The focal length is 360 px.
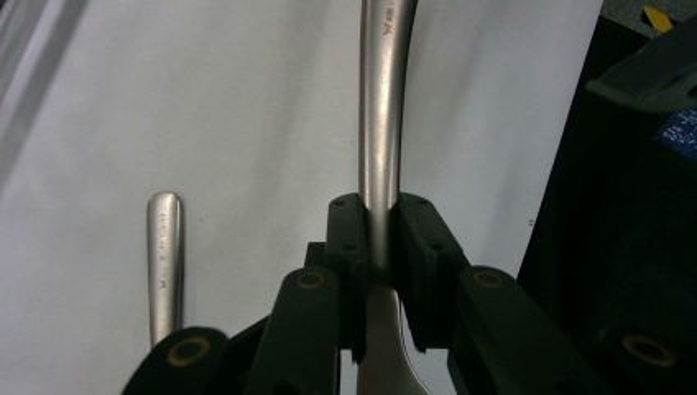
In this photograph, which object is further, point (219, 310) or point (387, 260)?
point (219, 310)

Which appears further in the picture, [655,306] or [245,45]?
[655,306]

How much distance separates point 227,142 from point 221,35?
0.05 meters

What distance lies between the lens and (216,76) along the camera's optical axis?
0.15m

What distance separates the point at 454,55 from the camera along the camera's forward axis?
0.17 meters

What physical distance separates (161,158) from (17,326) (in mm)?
83

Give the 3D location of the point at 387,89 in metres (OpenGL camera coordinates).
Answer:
(0.010, 0.027, -0.088)

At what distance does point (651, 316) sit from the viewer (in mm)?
210

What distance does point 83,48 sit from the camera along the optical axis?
5.64 inches

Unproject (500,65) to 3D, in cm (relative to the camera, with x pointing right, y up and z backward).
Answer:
(7.3, 6.4, -17.1)

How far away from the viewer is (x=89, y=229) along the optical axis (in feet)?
0.46

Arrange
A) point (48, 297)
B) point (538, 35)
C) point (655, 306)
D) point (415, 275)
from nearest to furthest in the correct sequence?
point (415, 275)
point (48, 297)
point (538, 35)
point (655, 306)

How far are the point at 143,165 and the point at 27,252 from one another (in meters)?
0.05

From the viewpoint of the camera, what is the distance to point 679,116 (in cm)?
22.9

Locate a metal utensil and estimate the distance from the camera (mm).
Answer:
(383,116), 88 mm

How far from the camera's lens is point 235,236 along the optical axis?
0.492ft

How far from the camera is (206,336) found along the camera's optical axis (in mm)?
57
